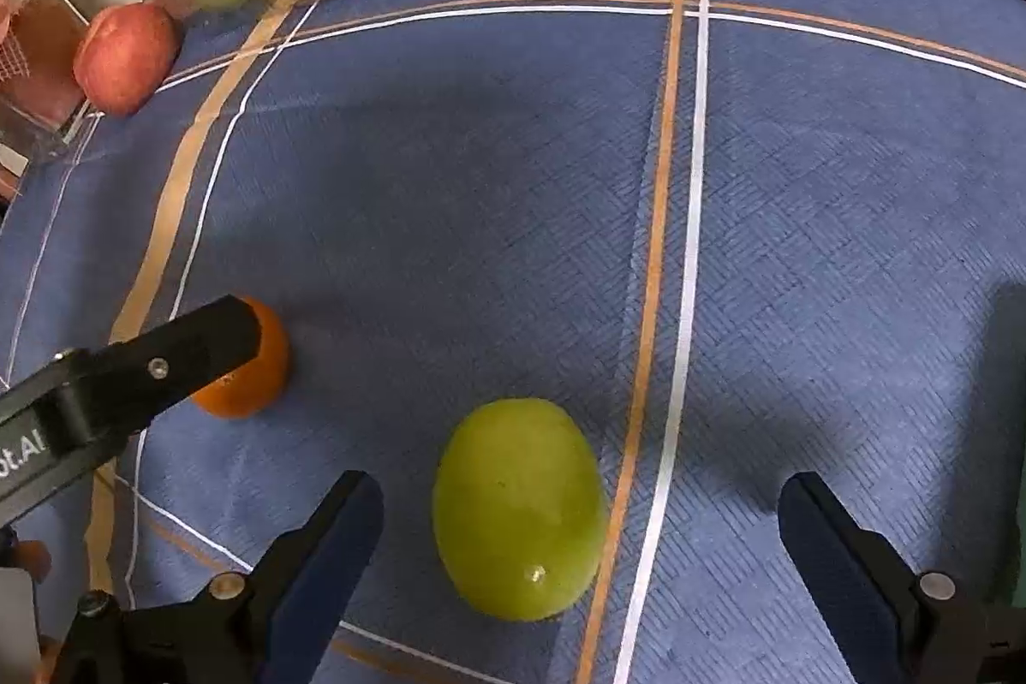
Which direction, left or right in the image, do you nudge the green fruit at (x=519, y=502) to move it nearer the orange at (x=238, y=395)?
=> left
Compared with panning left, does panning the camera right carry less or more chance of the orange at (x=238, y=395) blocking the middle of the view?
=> less
